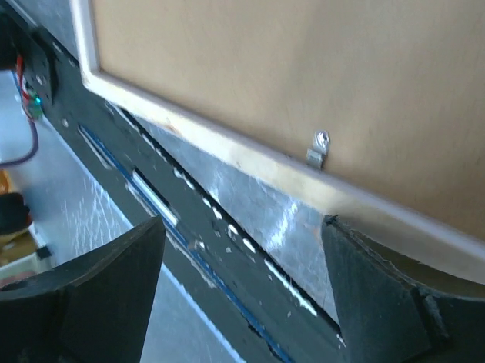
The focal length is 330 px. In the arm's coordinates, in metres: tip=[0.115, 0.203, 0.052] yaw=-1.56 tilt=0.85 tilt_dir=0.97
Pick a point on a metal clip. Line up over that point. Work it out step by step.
Metal clip: at (316, 153)
Where the gripper would land: (296, 193)
Offset right in the image ≈ 0.008 m
Offset up in the image ≈ 0.024 m
Image right, in the arm's axes = (cos(yaw), sin(yaw)) = (cos(-1.56), sin(-1.56)) = (0.011, -1.000)
Image up, in the arm's axes = (-sin(yaw), cos(yaw)) = (1.000, 0.011)
Move = offset right · image right + offset up · image up = 0.008 · (0.011, -1.000) + 0.024 · (1.000, 0.011) = (0.024, -0.008) m
New position = tip + move = (0.115, 0.203) + (0.024, -0.008) = (0.139, 0.195) m
Length of the move = √(0.024² + (-0.008)²) = 0.025 m
Lined up to begin with (within 0.02 m)? 0.025 ≥ 0.02, so no
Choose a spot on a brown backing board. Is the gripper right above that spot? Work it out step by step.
Brown backing board: at (432, 81)
Where the gripper would land: (296, 193)
Offset right in the image ≈ 0.054 m
Offset up in the image ≈ 0.062 m
Image right, in the arm's axes = (cos(yaw), sin(yaw)) = (cos(-1.56), sin(-1.56)) = (0.011, -1.000)
Image up, in the arm's axes = (-sin(yaw), cos(yaw)) = (1.000, 0.011)
Move = offset right · image right + offset up · image up = 0.054 · (0.011, -1.000) + 0.062 · (1.000, 0.011) = (0.063, -0.053) m
New position = tip + move = (0.115, 0.203) + (0.063, -0.053) = (0.178, 0.150) m
Length of the move = √(0.063² + (-0.053)²) = 0.082 m
Lined up (within 0.02 m)? 0.082 ≥ 0.02, so no
